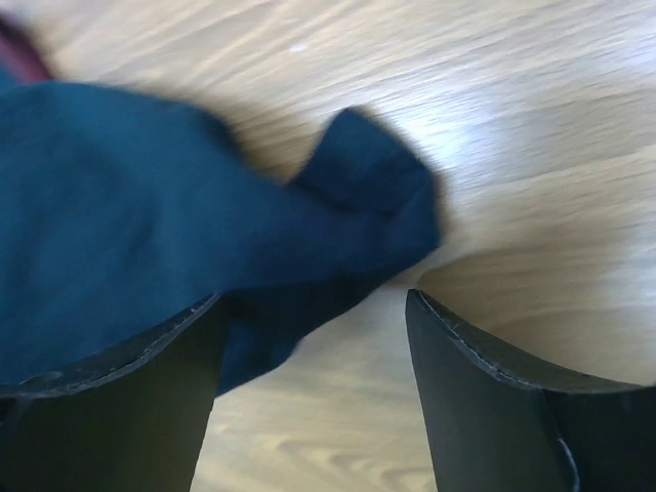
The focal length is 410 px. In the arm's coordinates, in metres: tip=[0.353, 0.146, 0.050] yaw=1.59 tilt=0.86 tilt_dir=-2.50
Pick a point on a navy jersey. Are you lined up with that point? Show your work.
Navy jersey: pixel (124, 205)
Going straight down, the gripper lands at: (324, 297)
Gap right in the image ≈ -0.107 m
Gap up in the image ≈ 0.030 m
Image right, in the arm's axes = (cos(yaw), sin(yaw)) = (cos(1.59), sin(1.59)) = (-0.019, 1.000)
Image up, in the arm's axes = (-sin(yaw), cos(yaw)) = (-1.000, -0.019)
Move = gap right · image right + gap up · image up = -0.107 · (-0.019, 1.000) + 0.030 · (-1.000, -0.019) = (-0.028, -0.108) m
Target = tip + move = (0.353, 0.146) + (-0.028, -0.108) = (0.325, 0.038) m
Length of the move = √((-0.028)² + (-0.108)²) = 0.112 m
Lined up (within 0.02 m)? 0.112 ≥ 0.02, so no
